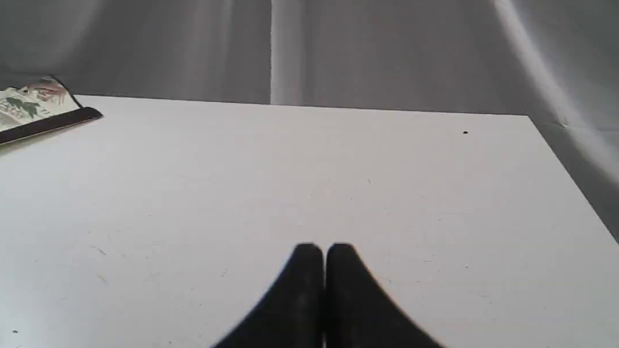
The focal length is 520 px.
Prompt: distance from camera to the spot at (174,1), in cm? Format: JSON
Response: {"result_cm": 130.6}

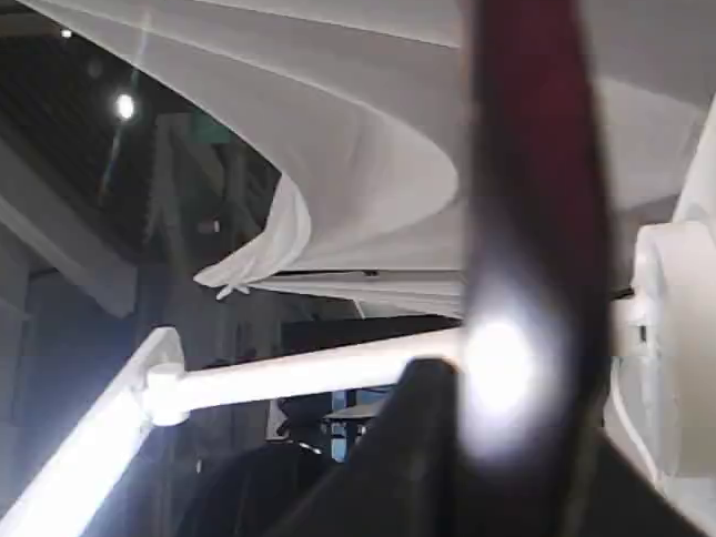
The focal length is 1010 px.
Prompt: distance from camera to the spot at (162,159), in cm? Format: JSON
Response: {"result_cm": 618.6}

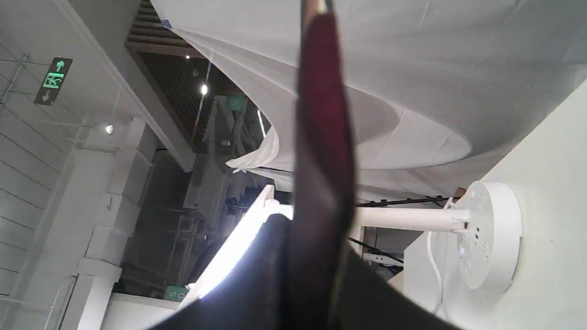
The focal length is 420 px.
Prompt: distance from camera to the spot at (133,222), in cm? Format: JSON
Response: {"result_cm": 491.0}

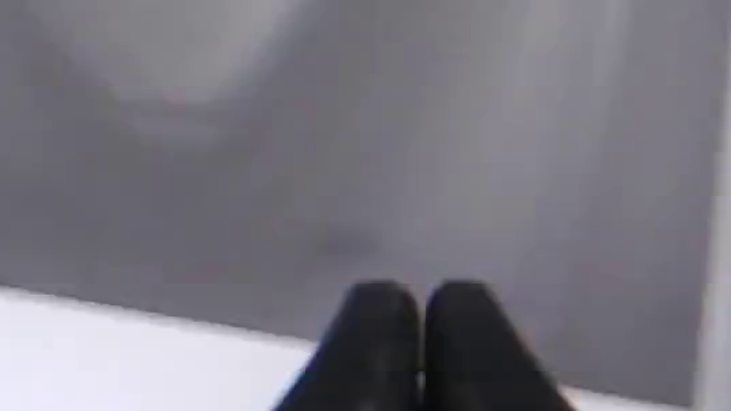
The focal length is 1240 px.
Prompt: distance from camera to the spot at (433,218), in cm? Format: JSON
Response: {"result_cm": 120.1}

